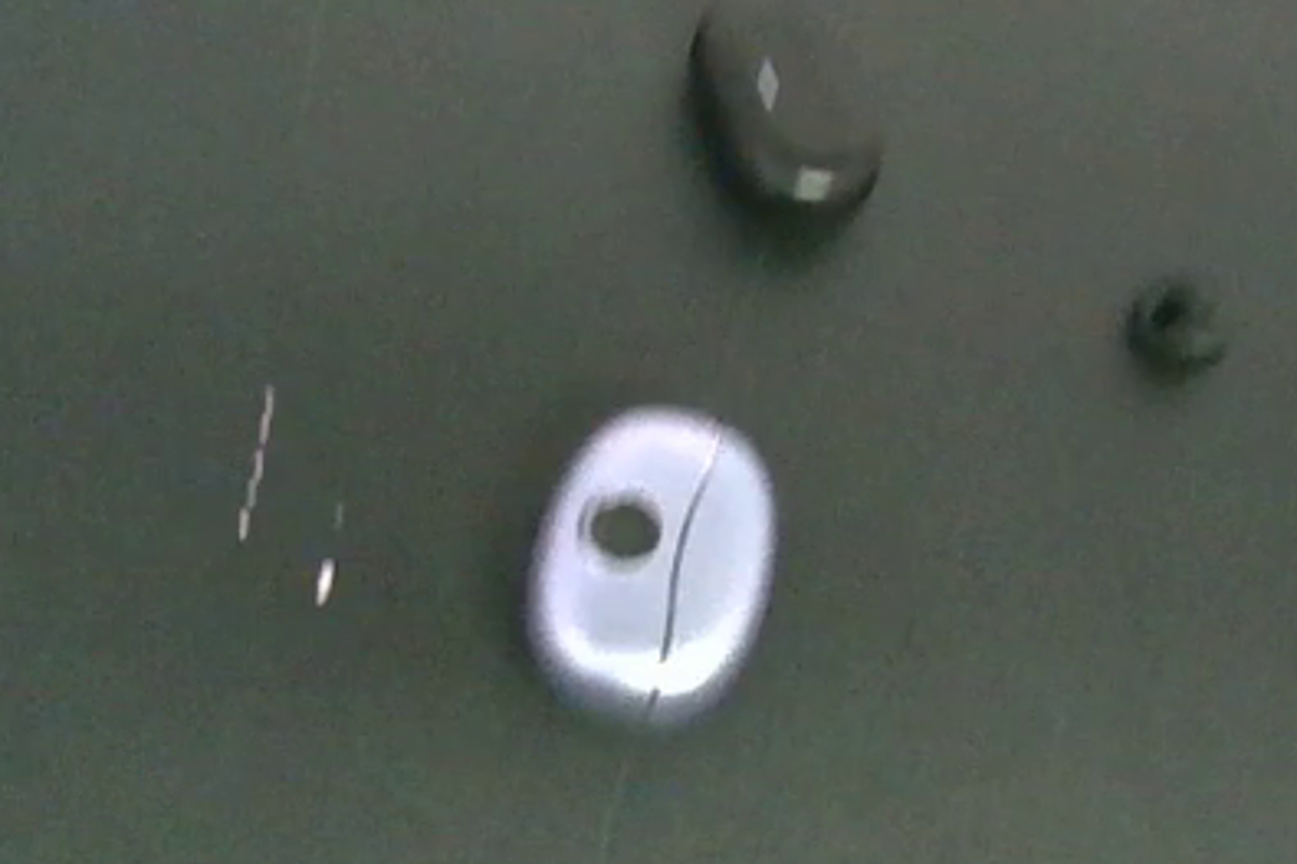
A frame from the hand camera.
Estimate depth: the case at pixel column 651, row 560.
282 millimetres

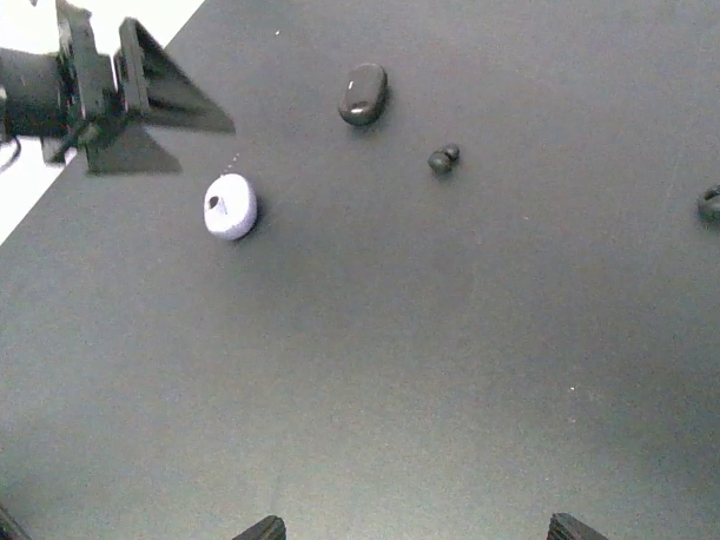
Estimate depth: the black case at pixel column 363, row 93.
451 millimetres

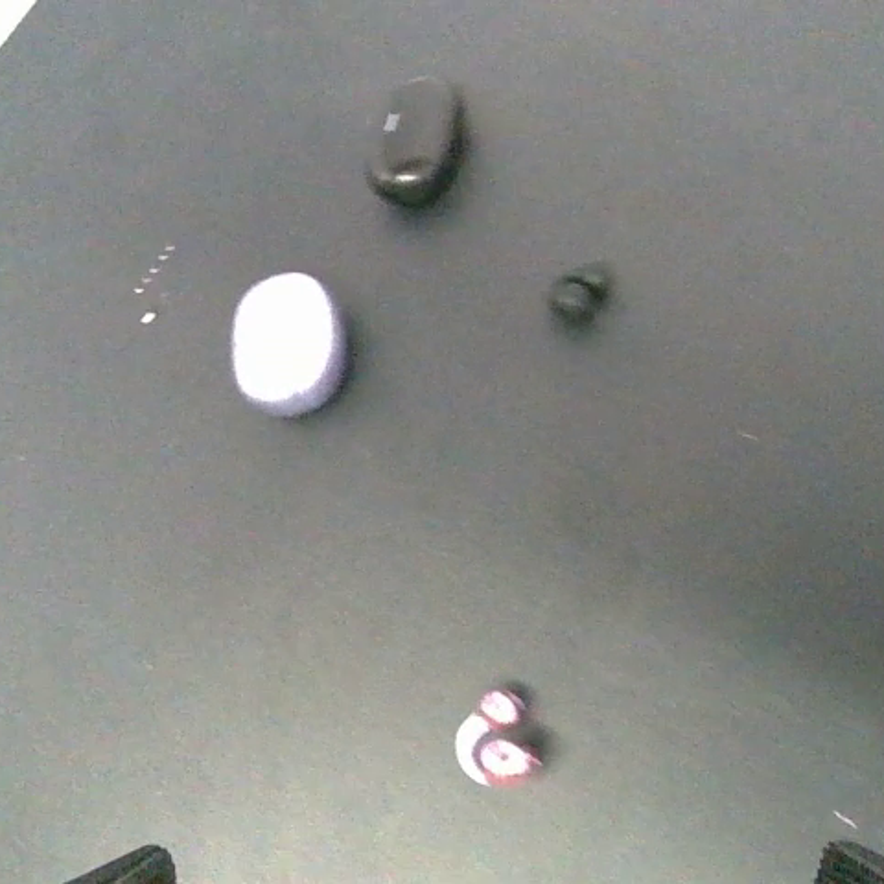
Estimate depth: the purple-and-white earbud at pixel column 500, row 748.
248 millimetres

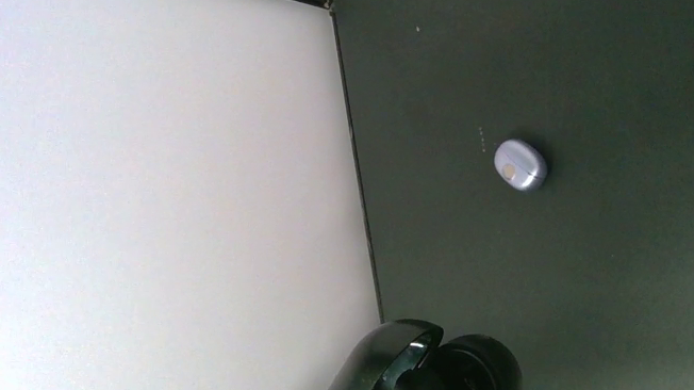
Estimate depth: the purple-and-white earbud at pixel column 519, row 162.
495 millimetres

